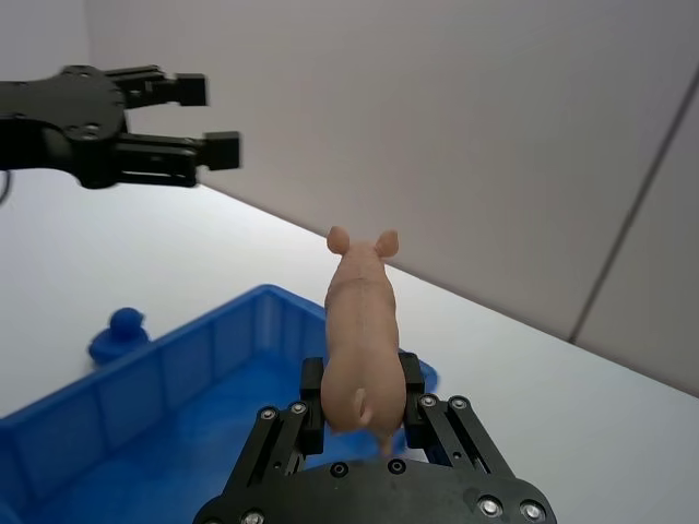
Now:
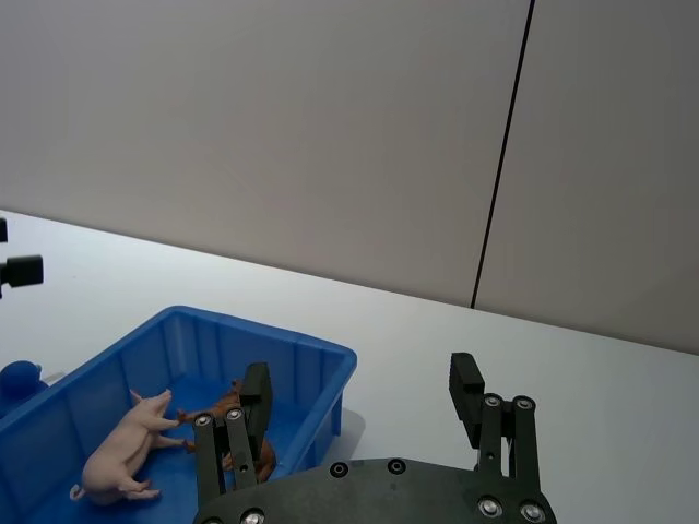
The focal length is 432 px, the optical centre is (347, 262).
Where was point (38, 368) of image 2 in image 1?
[142, 317]
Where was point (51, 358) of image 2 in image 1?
[154, 307]
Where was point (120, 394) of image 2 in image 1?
[206, 359]
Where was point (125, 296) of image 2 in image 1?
[224, 260]
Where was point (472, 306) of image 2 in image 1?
[571, 340]
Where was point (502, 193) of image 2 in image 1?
[636, 226]
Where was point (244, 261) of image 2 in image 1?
hidden
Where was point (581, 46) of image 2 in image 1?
out of view
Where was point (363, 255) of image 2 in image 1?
[460, 263]
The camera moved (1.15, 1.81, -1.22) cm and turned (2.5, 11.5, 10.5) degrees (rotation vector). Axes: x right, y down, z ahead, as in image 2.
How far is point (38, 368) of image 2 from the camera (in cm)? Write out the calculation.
In image 1: (142, 317)
Lens distortion: small
With the camera's turn undone = (142, 317) rotated by (-2.5, -11.5, -10.5) degrees = (39, 395)
Parallax in y = 395 - 368 = 27 px
Pixels from centre = 395 - 262 = 133 px
Depth = (focal length * move down - pixels from centre * move ahead) / parallax = (432 * 1.81 - 133 * (-1.22)) / 27 = (781.92 - (-162.26)) / 27 = 944.18 / 27 = 35.0 cm
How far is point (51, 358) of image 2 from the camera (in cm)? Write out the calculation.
In image 1: (154, 307)
Lens distortion: small
With the camera's turn undone = (154, 307) rotated by (-2.5, -11.5, -10.5) degrees = (52, 380)
Parallax in y = 380 - 358 = 22 px
Pixels from centre = 380 - 262 = 118 px
Depth = (focal length * move down - pixels from centre * move ahead) / parallax = (432 * 1.81 - 118 * (-1.22)) / 22 = (781.92 - (-143.96)) / 22 = 925.88 / 22 = 42.1 cm
